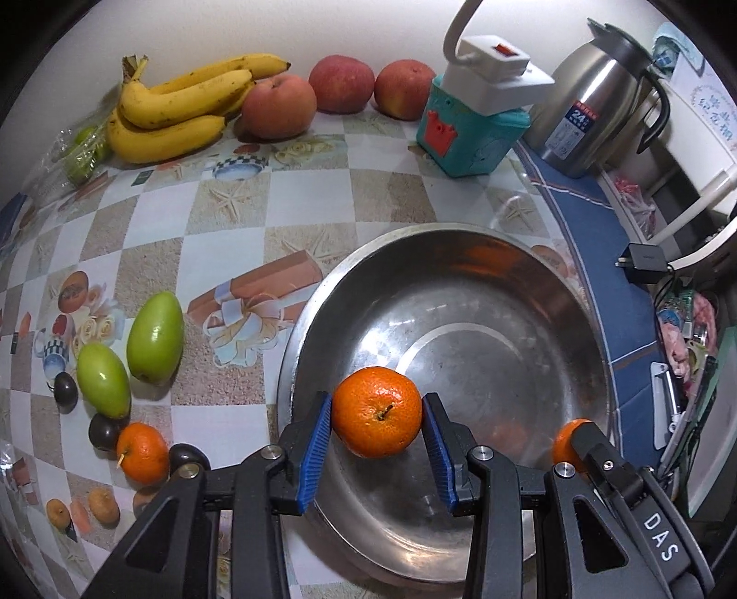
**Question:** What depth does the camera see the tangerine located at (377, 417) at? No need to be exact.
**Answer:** 4 inches

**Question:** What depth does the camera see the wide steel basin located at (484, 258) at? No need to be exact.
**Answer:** 7 inches

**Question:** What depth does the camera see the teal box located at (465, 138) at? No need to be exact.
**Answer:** 8 inches

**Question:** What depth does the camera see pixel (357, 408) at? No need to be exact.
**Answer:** 4 inches

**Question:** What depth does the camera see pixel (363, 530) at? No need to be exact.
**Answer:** 5 inches

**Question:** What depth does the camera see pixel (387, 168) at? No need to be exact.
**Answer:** 9 inches

